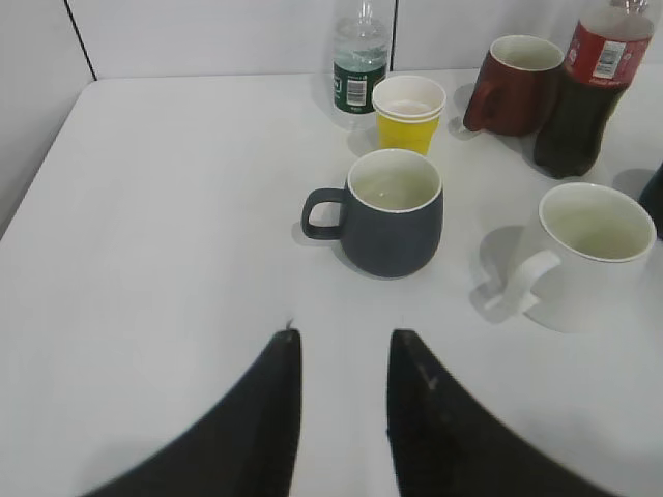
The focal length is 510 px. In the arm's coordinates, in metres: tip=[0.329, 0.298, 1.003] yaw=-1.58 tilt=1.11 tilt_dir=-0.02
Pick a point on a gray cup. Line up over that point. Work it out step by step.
Gray cup: pixel (394, 212)
Spot straight below the gripper: below the image
Offset right in the image ≈ 0.045 m
Offset up in the image ≈ 0.215 m
Image right, in the arm's axes = (cos(yaw), sin(yaw)) = (cos(-1.58), sin(-1.58)) = (-0.009, -1.000)
Image up, in the arm's axes = (-sin(yaw), cos(yaw)) = (1.000, -0.009)
Move = offset right * image right + offset up * image up = 0.045 * (-0.009, -1.000) + 0.215 * (1.000, -0.009) = (0.215, -0.047) m
Goal = tip + move = (0.329, 0.298) + (0.215, -0.047) = (0.544, 0.251) m
Distance to move = sqrt(0.215^2 + (-0.047)^2) = 0.220 m
Lined up before moving (within 0.02 m)? 0.220 >= 0.02, so no
